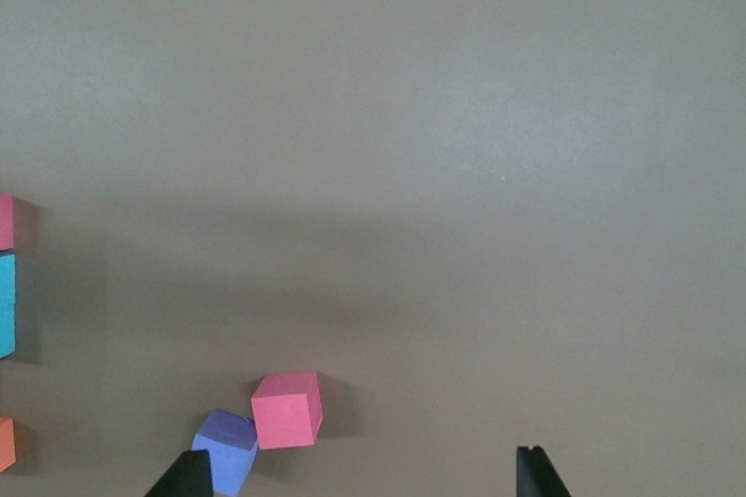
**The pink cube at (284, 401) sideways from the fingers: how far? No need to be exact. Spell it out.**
Left: ten centimetres

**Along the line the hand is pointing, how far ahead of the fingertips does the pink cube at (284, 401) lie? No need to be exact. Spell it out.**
Thirty-six centimetres

